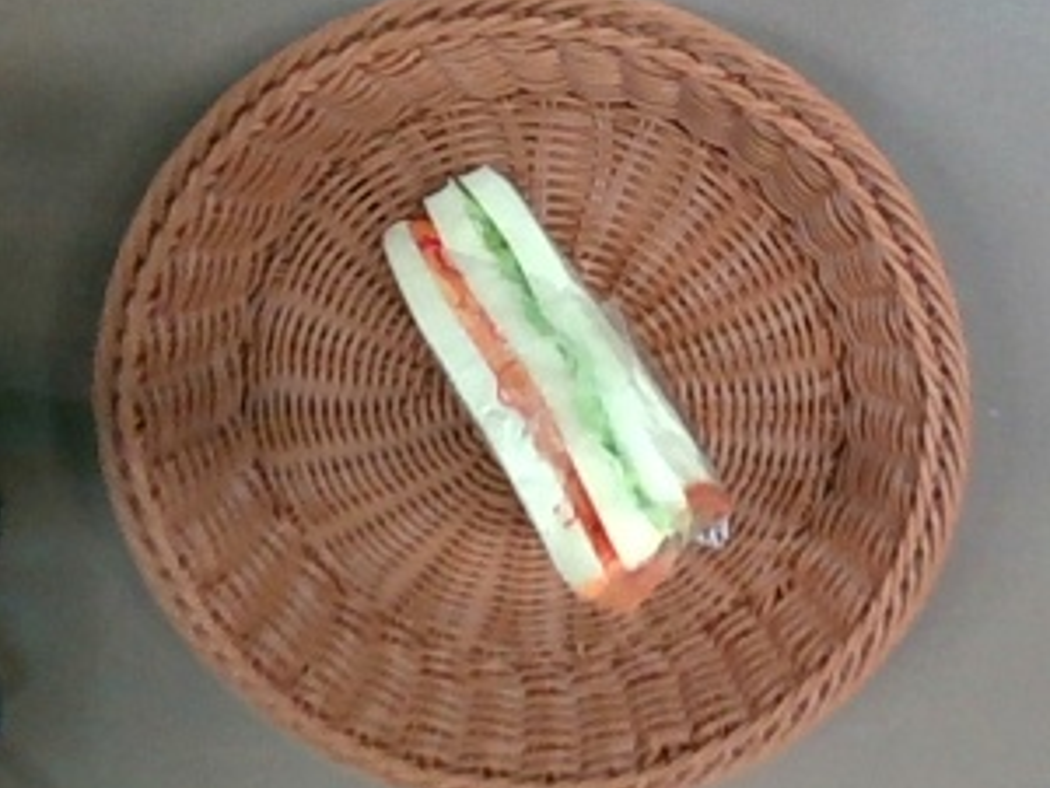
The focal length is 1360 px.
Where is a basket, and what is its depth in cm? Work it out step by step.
Pixel: (246, 583)
Endpoints: (96, 399), (967, 399)
Span in the image = 967 − 96 = 871 px
Physical span ≈ 29.2 cm
Distance from the camera = focal length × physical span ÷ span in the image = 1360 × 29.2 ÷ 871 = 45.6 cm
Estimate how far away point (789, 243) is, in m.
0.48
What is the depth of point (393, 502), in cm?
50.8
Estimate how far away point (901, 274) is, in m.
0.44
